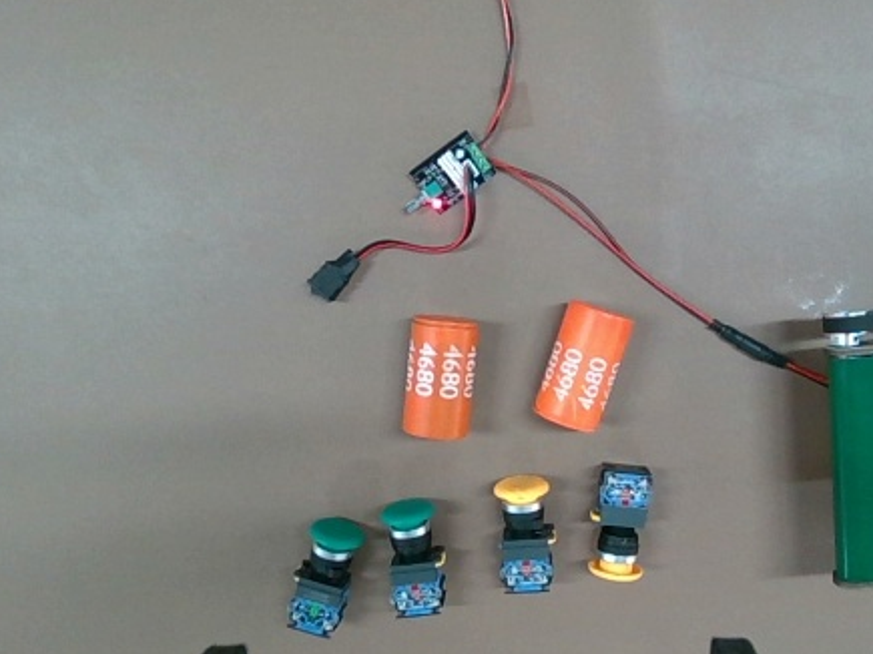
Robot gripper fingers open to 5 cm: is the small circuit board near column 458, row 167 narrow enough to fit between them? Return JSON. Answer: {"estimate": true}
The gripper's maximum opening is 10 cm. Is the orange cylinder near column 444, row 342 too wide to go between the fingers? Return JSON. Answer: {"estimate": false}
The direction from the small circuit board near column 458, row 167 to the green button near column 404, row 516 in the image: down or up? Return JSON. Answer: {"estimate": "down"}
